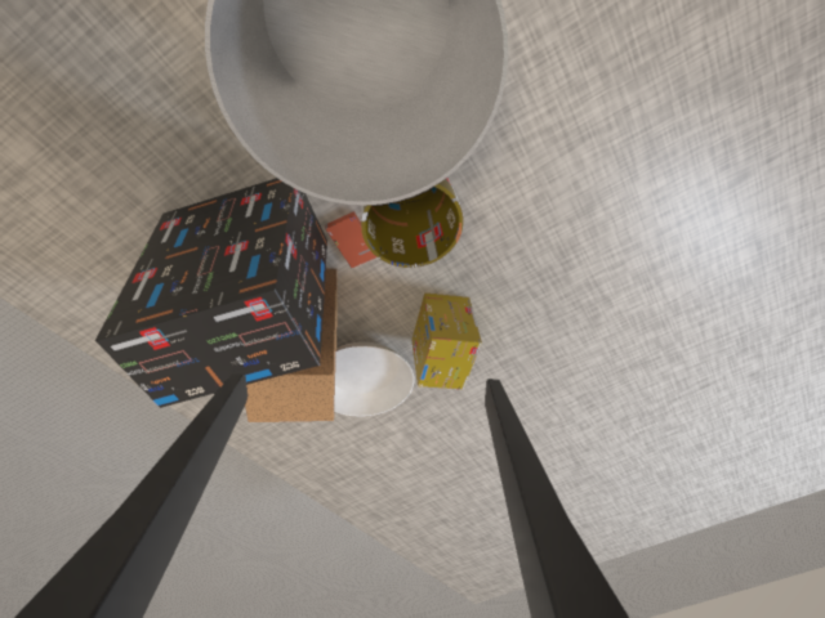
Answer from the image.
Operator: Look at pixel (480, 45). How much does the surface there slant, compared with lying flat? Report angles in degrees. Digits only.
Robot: 87
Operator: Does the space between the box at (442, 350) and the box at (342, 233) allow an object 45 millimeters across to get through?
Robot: Yes.
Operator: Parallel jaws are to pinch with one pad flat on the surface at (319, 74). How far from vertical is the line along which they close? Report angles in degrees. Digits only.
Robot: 0
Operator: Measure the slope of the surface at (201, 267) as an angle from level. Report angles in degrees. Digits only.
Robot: 90
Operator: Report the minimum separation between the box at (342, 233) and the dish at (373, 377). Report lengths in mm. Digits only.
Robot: 108
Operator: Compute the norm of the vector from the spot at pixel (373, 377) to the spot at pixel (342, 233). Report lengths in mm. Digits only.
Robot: 245
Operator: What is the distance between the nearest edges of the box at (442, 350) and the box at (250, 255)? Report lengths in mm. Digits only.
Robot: 139
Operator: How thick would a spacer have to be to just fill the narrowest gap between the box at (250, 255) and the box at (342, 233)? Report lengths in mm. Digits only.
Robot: 5
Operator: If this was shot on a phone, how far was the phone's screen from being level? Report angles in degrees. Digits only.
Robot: 41
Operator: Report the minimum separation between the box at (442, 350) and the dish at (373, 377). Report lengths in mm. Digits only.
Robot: 13
